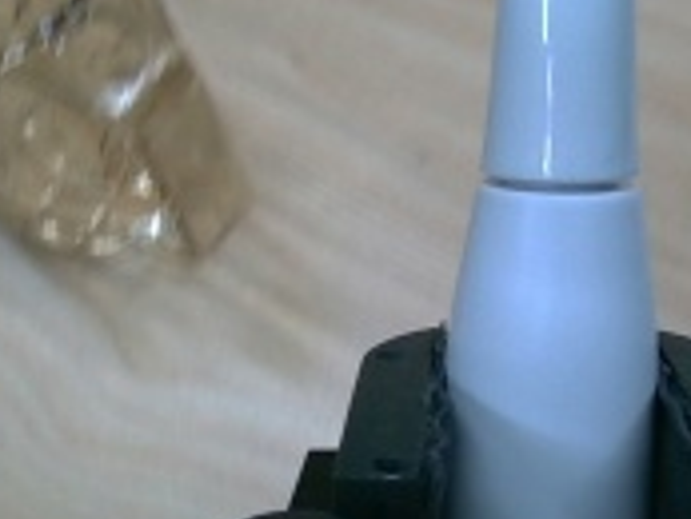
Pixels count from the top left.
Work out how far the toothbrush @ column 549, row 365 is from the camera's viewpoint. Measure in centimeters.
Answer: Relative to the camera, the toothbrush @ column 549, row 365 sits at a depth of 8.3 centimeters.
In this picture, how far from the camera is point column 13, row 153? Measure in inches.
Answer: The z-distance from the camera to point column 13, row 153 is 8.5 inches.
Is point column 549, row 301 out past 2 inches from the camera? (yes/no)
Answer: yes
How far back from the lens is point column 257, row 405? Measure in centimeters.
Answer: The depth of point column 257, row 405 is 23.6 centimeters.
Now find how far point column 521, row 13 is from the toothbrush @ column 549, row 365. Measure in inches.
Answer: The estimated distance from point column 521, row 13 to the toothbrush @ column 549, row 365 is 1.3 inches.
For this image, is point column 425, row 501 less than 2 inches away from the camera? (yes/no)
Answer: no
